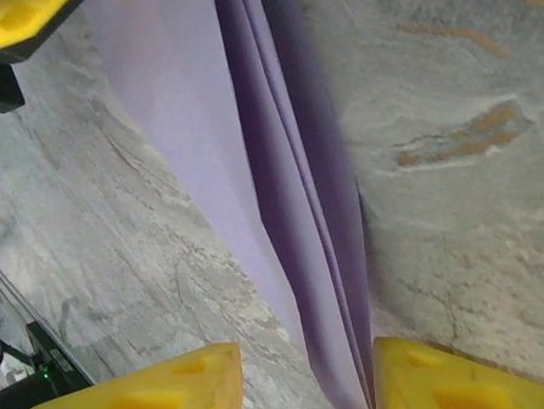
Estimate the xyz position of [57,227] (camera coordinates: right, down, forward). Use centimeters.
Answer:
(-12.8, 1.3, 29.3)

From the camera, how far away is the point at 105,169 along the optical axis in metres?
0.199

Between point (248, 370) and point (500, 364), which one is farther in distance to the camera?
point (248, 370)

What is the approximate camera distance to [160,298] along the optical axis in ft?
0.653

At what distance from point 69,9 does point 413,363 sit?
130 mm

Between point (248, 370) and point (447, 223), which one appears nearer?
point (447, 223)

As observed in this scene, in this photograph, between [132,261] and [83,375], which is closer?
[132,261]

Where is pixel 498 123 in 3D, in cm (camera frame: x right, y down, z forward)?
(3.3, -1.2, 6.7)

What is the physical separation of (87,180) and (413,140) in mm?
179

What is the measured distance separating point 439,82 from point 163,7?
7.8 centimetres

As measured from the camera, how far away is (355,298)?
0.099 meters

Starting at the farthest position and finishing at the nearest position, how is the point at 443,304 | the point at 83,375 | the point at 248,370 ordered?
the point at 83,375 > the point at 248,370 > the point at 443,304

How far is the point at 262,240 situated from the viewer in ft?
0.392

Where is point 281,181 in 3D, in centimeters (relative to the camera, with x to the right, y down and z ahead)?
(0.2, -0.5, 10.5)

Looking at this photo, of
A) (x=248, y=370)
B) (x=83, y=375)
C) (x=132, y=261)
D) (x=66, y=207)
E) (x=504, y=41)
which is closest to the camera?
(x=504, y=41)

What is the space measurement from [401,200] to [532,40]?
3.5 centimetres

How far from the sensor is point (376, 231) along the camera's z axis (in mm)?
93

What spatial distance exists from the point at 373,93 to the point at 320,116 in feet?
0.045

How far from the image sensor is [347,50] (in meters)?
0.083

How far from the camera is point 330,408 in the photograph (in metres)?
0.127

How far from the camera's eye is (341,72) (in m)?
0.086

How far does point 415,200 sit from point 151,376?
2.09 inches

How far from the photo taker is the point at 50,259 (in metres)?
0.339
